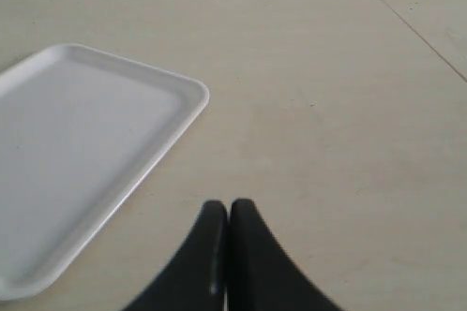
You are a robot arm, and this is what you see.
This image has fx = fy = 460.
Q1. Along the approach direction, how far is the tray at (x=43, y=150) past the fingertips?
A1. Something like 0.239 meters.

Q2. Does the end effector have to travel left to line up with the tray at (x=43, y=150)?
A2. Yes

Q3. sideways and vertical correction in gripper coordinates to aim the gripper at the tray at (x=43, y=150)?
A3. Move the gripper 0.149 meters to the left and 0.089 meters down.

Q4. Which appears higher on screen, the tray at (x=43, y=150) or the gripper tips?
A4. In the image, the tray at (x=43, y=150) appears higher than the gripper tips.

